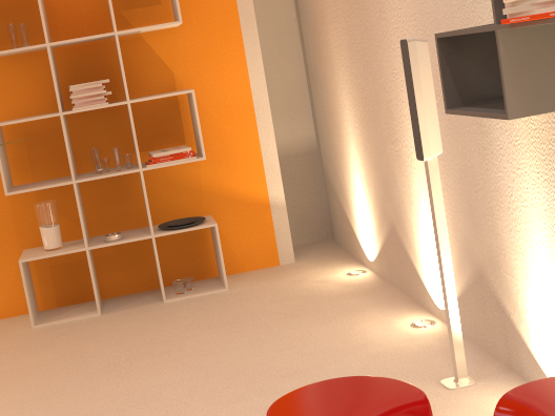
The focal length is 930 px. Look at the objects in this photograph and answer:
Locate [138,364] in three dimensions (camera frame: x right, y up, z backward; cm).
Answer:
(-67, -75, -444)

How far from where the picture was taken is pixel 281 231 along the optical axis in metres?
5.99

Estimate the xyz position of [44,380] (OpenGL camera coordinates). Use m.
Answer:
(-1.11, -0.83, -4.40)

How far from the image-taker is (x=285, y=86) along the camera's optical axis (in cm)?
638

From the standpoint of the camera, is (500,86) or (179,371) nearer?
(500,86)

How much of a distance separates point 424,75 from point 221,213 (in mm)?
2701

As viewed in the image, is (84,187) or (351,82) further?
(84,187)

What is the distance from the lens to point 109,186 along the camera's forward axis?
18.9 feet

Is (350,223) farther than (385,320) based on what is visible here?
Yes

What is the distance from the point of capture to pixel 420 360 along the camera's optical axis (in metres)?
3.92

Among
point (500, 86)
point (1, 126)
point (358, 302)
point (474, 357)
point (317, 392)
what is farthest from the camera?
point (1, 126)

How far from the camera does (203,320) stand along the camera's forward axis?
5.01m

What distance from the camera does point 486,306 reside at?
3.81 metres

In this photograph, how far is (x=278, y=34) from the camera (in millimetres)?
6321

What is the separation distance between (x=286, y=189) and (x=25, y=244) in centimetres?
183

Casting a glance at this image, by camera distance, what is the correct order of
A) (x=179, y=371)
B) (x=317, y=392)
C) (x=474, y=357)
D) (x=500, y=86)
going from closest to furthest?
1. (x=317, y=392)
2. (x=500, y=86)
3. (x=474, y=357)
4. (x=179, y=371)

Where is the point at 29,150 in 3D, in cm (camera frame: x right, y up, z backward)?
(-152, 35, -564)

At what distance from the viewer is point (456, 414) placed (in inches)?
132

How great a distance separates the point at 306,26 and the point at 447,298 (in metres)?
2.91

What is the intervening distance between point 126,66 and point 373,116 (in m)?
1.68

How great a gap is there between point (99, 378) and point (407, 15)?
7.06ft

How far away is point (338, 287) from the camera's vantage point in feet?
17.3

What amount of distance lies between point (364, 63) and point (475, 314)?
1.54 meters
